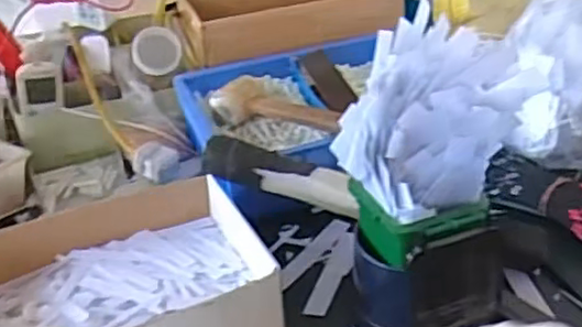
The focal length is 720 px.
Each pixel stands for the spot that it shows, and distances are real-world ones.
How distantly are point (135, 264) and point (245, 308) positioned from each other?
0.122 meters

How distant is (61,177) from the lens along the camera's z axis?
844mm

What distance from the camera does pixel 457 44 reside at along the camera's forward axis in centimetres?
54.5

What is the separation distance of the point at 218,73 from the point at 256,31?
7.9 cm

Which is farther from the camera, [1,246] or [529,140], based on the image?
[529,140]

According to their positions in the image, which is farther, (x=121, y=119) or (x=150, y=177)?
(x=121, y=119)

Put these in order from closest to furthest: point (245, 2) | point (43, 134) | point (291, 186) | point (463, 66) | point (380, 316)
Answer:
point (463, 66) → point (380, 316) → point (291, 186) → point (43, 134) → point (245, 2)

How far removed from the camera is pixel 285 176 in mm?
668

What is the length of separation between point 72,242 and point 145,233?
0.223 feet

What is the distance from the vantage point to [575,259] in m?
0.692

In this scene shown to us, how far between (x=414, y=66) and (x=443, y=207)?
0.108 meters

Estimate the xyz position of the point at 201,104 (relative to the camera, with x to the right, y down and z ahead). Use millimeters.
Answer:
(-106, -70, 854)

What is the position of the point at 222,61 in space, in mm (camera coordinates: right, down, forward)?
(-85, -128, 901)

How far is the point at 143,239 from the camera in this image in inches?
26.44

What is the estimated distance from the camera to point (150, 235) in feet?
2.224

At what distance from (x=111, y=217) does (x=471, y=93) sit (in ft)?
1.139

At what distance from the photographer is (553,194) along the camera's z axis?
707 mm

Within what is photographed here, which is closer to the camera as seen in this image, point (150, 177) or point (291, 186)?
point (291, 186)

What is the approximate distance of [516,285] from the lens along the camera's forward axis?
658mm

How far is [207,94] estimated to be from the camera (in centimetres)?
85.5

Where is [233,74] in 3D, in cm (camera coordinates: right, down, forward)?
(-6.9, -10.7, 86.6)

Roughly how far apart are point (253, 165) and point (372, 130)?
6.43 inches

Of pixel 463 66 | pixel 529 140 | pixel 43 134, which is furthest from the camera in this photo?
pixel 43 134
